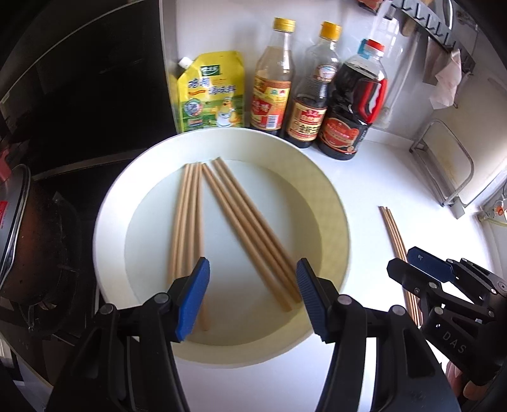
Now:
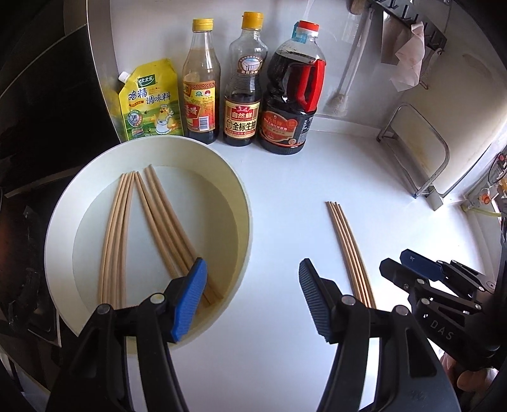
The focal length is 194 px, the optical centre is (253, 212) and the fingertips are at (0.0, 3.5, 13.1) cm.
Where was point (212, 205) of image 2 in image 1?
[293, 204]
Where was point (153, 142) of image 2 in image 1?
[228, 134]
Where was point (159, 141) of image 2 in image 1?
[235, 133]
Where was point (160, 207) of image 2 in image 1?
[240, 202]
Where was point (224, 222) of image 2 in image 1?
[306, 220]
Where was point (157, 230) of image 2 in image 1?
[240, 225]
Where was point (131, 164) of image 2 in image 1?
[199, 154]
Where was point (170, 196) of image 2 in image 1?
[249, 191]
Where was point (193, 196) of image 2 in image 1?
[272, 193]
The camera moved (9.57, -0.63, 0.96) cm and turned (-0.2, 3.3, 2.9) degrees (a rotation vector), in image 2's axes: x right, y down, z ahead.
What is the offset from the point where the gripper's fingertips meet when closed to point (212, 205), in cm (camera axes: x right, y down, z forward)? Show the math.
In image 1: (293, 204)
Lens distortion: small
Corrected for the turn = (293, 204) rotated by (0.2, -3.3, -2.9) degrees = (281, 202)
Disparity in x = 281 − 212 = 69 px
Pixels from centre = 281 − 253 = 28 px
Depth = (focal length × move right − pixels from centre × move ahead) ÷ disparity = (194 × 9.57 − 28 × 0.96) ÷ 69 = (1856.58 − 26.88) ÷ 69 = 1829.7 ÷ 69 = 26.5 cm
Right of the camera = (x − centre x) × depth ÷ focal length = (212 − 253) × 26.5 ÷ 194 = -5.6 cm
Down from the camera = (y − centre y) × depth ÷ focal length = (205 − 212) × 26.5 ÷ 194 = -1.0 cm
From the fingertips = (right, down, depth) − fingertips = (-5.6, -1.0, 26.5) − (0.0, 3.5, 13.1) = (-5.6, -4.5, 13.4) cm
Between the fingers? no
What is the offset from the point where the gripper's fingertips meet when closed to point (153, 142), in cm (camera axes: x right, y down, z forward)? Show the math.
In image 1: (228, 134)
Lens distortion: too large to triangulate
Depth by eye ≈ 25.4 cm
Right of the camera ≈ -15.2 cm
Down from the camera ≈ -10.6 cm
From the fingertips = (right, down, depth) − fingertips = (-15.2, -10.6, 25.4) − (0.0, 3.5, 13.1) = (-15.2, -14.1, 12.3) cm
Between the fingers? no
